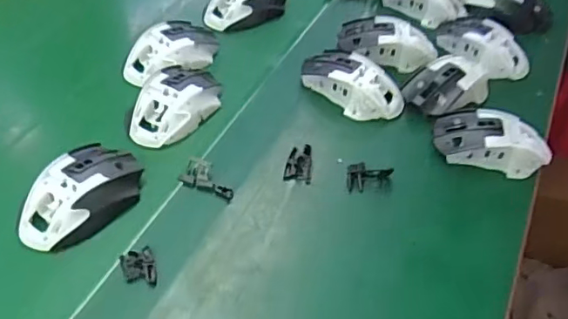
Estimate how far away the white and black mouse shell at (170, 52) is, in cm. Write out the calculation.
Edge pixels: (122, 71), (218, 42)
Real size ≈ 11.3 cm
Size in the image = √((218 − 122)² + (71 − 42)²) = 100 px
Focal length ≈ 560 px
Distance from the camera = focal length × real size / size in the image = 560 × 11.3 / 100 = 63.3 cm
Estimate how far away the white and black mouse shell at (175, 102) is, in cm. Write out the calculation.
Edge pixels: (133, 141), (208, 71)
Real size ≈ 10.5 cm
Size in the image = √((208 − 133)² + (141 − 71)²) = 103 px
Distance from the camera = focal length × real size / size in the image = 560 × 10.5 / 103 = 57.1 cm
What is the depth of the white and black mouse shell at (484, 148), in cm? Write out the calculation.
Edge pixels: (433, 126), (552, 156)
Real size ≈ 12.1 cm
Size in the image = √((552 − 433)² + (156 − 126)²) = 123 px
Distance from the camera = focal length × real size / size in the image = 560 × 12.1 / 123 = 55.1 cm
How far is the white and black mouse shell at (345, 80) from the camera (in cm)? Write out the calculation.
Edge pixels: (313, 55), (397, 117)
Real size ≈ 11.1 cm
Size in the image = √((397 − 313)² + (117 − 55)²) = 104 px
Distance from the camera = focal length × real size / size in the image = 560 × 11.1 / 104 = 59.8 cm
